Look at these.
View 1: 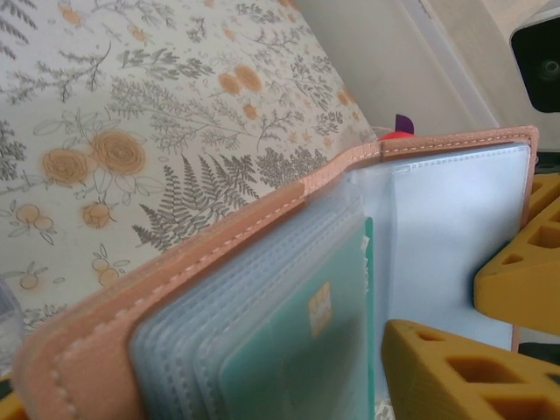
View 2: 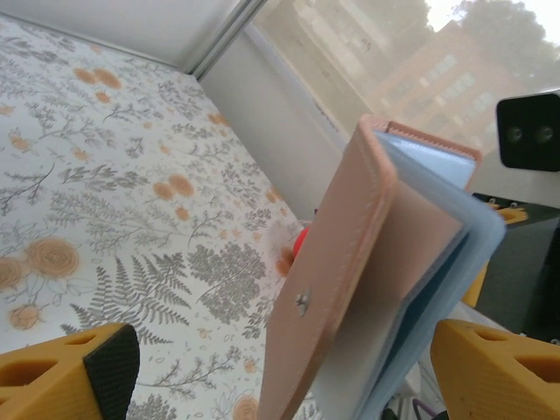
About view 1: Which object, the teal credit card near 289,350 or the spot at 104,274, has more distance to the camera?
The farther one is the spot at 104,274.
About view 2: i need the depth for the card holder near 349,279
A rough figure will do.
About 8 cm.
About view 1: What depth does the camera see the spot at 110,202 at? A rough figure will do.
I'd say 25 cm.
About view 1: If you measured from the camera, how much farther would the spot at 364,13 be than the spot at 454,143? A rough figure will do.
The spot at 364,13 is farther by 56 cm.
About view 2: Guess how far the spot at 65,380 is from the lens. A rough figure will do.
Around 7 cm.
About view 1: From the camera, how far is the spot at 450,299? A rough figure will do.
Close to 12 cm.
